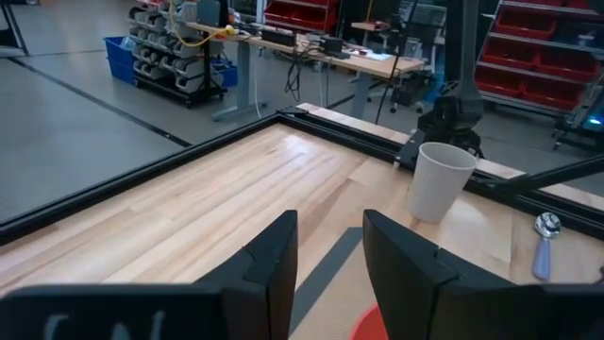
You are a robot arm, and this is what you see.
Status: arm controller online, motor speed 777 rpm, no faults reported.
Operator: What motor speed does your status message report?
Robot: 777 rpm
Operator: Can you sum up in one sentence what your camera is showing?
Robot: My black gripper fingers are over a wooden tabletop with a white cup, a utensil with a bluish handle and part of a red object, in a workshop-like room.
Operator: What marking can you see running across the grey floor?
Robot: A dark straight line
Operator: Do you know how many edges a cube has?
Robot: A cube has 12 edges.
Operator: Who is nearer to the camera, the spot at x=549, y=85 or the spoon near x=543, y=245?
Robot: For the spot at x=549, y=85 versus the spoon near x=543, y=245, closer to the camera is the spoon near x=543, y=245.
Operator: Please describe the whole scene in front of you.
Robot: I'm looking over a light wooden table edged with black rails, with my two dark gripper fingers at the bottom of the view. A white cup and a metal-ended utensil with a bluish handle are on the right, and part of something red shows beneath my fingers. Behind the table are a grey floor, a cluttered desk and shelves of red and grey bins.
